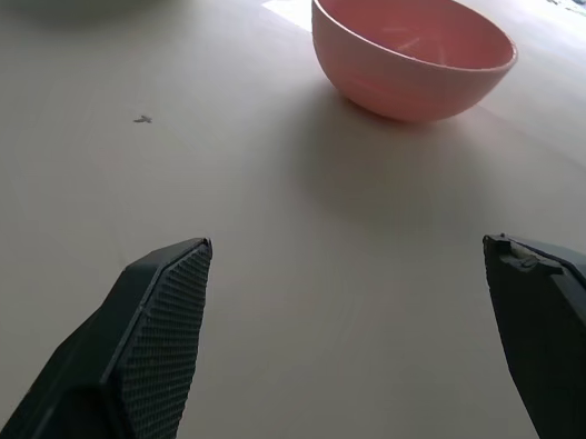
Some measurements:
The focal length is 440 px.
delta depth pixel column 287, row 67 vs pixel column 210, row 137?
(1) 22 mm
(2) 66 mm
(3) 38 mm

2

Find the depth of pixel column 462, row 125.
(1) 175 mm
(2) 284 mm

2

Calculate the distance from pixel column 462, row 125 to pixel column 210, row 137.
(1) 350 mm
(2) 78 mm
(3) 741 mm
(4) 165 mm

4

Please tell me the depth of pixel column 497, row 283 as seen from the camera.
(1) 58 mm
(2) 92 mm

2

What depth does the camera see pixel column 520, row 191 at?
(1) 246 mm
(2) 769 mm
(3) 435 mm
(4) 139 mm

1

